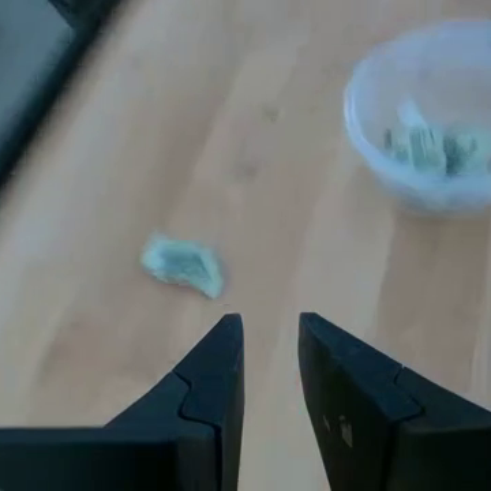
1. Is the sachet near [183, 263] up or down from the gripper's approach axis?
down
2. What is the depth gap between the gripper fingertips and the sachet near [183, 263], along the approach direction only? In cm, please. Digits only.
16.0
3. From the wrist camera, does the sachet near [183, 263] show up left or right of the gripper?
left
